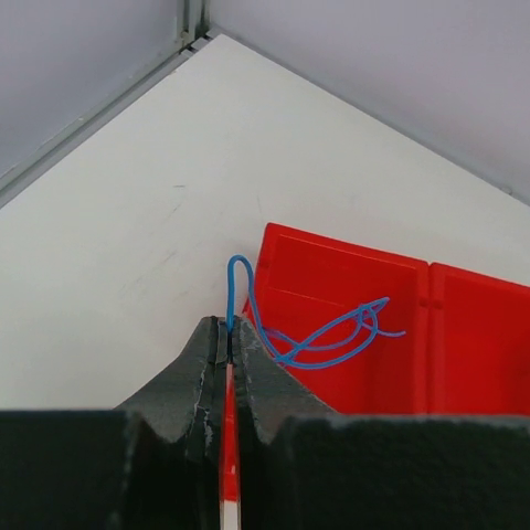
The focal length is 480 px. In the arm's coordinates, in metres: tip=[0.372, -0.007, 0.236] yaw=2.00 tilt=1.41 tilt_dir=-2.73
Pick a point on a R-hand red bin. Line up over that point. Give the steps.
R-hand red bin: pixel (494, 353)
Where the gripper would land: (198, 452)
Error right in the image ~ 0.241 m
Error up in the image ~ 0.081 m
Image right, in the arm's axes = (cos(yaw), sin(yaw)) = (cos(2.00), sin(2.00)) = (-0.416, 0.909)
Image up, in the arm's axes = (-sin(yaw), cos(yaw)) = (-0.909, -0.416)
Move = error right * image right + error up * image up = 0.241 * (-0.416, 0.909) + 0.081 * (-0.909, -0.416) = (-0.174, 0.185) m
Goal = tip + move = (0.372, -0.007) + (-0.174, 0.185) = (0.198, 0.178) m
Distance to move = sqrt((-0.174)**2 + 0.185**2) = 0.254 m
Lined up already (within 0.02 m)? 0.254 >= 0.02, so no
